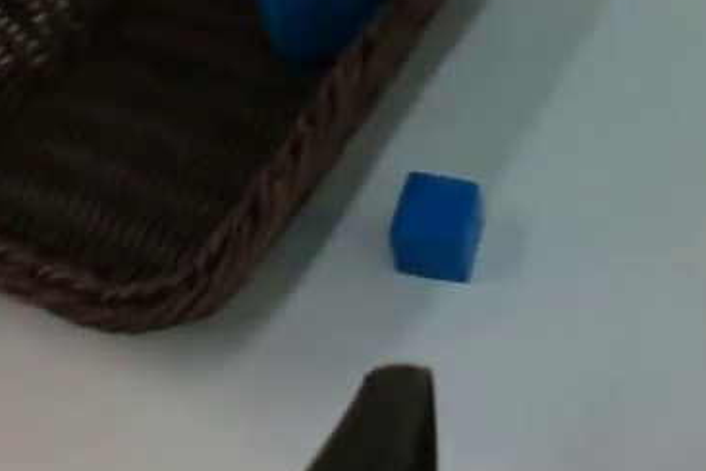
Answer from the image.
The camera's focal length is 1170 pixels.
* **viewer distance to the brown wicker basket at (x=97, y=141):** 498 millimeters
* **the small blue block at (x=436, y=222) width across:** 34 millimeters
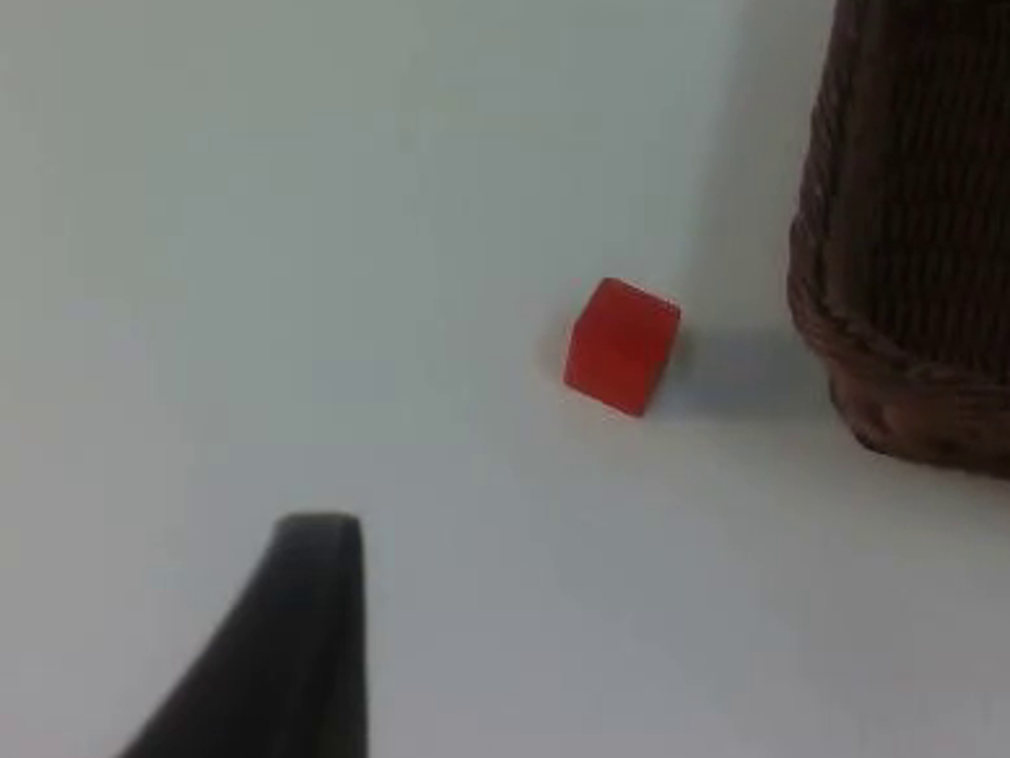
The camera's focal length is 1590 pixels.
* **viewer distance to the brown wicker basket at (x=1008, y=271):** 574 millimeters
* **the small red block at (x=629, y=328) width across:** 30 millimeters
